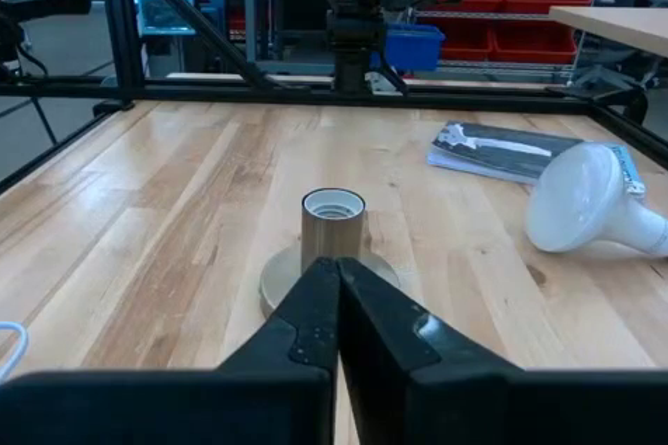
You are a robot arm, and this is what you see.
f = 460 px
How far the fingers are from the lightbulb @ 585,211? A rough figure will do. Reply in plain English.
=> From the end effector fingertips to the lightbulb @ 585,211 it is 30 cm.
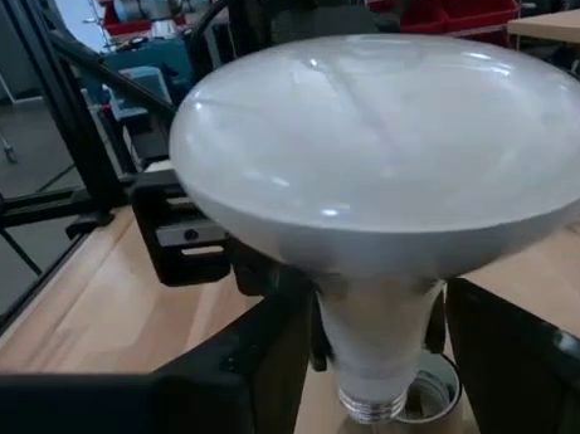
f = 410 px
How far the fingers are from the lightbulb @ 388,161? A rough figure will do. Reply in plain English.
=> From the end effector fingertips to the lightbulb @ 388,161 it is 5 cm.
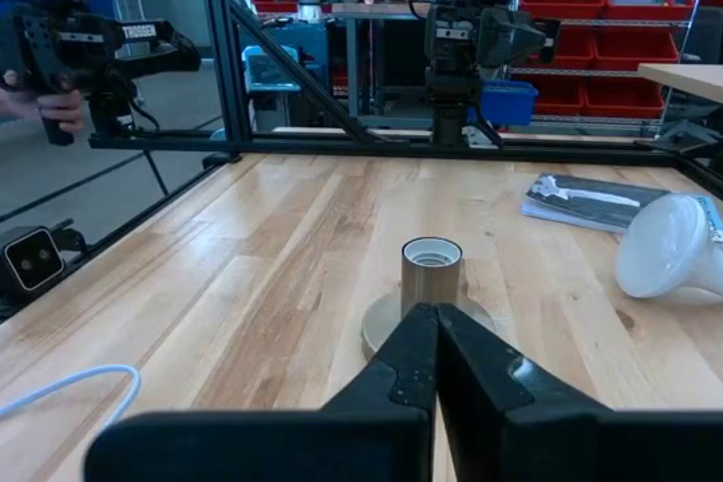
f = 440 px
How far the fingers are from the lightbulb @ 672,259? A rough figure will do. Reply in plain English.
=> From the end effector fingertips to the lightbulb @ 672,259 it is 30 cm.
